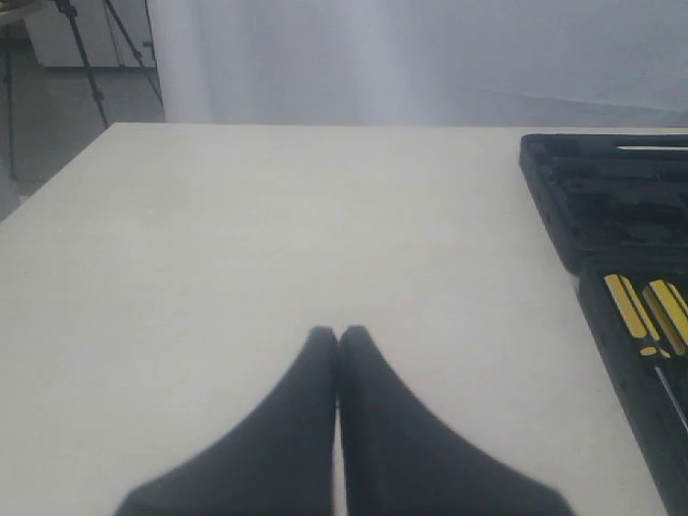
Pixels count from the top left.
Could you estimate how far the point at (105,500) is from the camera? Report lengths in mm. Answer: 278 millimetres
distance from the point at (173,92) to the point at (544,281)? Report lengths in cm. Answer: 63.6 centimetres
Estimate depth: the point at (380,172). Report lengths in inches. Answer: 22.4 inches
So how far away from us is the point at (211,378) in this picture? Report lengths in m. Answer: 0.340 metres
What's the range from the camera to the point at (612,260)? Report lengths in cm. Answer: 37.4 centimetres
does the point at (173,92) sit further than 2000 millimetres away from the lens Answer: no
